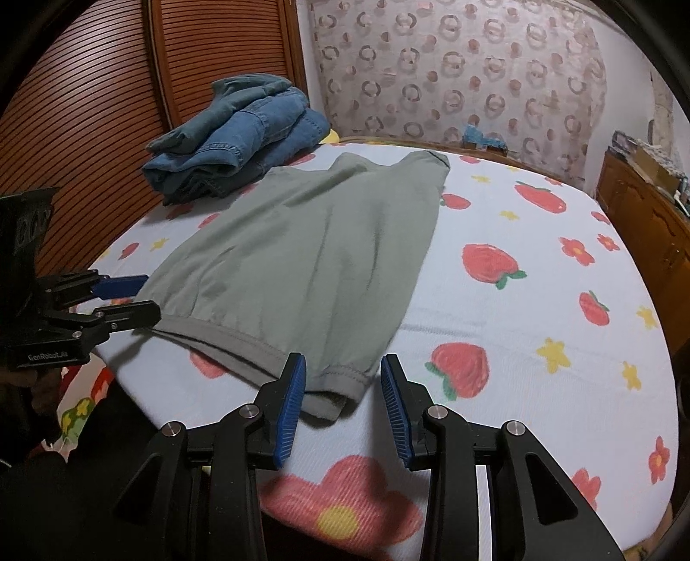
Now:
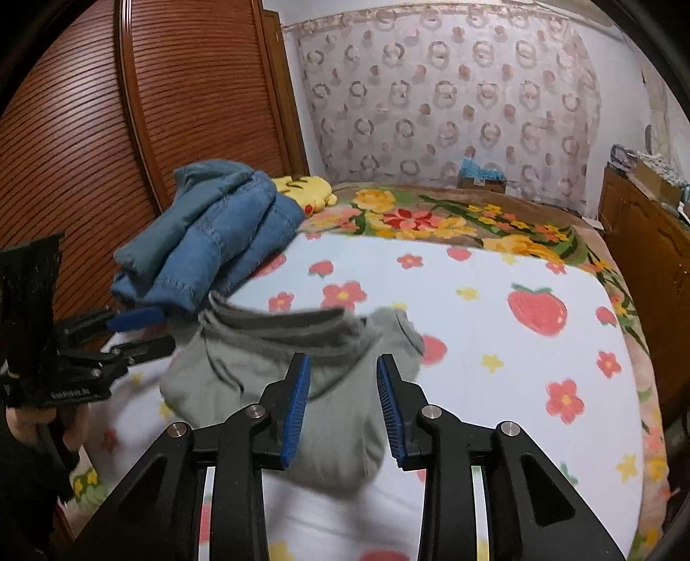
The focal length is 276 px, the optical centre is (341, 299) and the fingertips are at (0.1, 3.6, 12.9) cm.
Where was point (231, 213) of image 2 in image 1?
[274, 106]
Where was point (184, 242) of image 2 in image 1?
[231, 120]
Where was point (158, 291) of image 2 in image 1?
[202, 154]
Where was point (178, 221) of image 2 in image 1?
[227, 104]
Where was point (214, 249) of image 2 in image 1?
[260, 126]
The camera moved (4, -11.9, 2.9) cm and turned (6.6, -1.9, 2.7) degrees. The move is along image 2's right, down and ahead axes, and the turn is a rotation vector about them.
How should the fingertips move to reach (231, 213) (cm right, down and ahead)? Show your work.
In image 1: (274, 106)
Lens distortion: too large to triangulate
Depth ≈ 30.4 cm
Right of the camera ≈ -13.4 cm
Down from the camera ≈ -10.4 cm
From the fingertips = (right, down, depth) − fingertips = (-13.4, -10.4, 30.4) − (0.1, 3.6, 12.9) = (-13.5, -14.0, 17.5) cm
Between the fingers? no
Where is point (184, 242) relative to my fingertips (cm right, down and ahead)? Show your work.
In image 1: (231, 120)
Lens distortion: too large to triangulate
Depth ≈ 27.4 cm
Right of the camera ≈ -18.0 cm
Down from the camera ≈ -6.5 cm
From the fingertips = (right, down, depth) − fingertips = (-18.0, -6.5, 27.4) − (0.1, 3.6, 12.9) = (-18.1, -10.1, 14.5) cm
Between the fingers? no
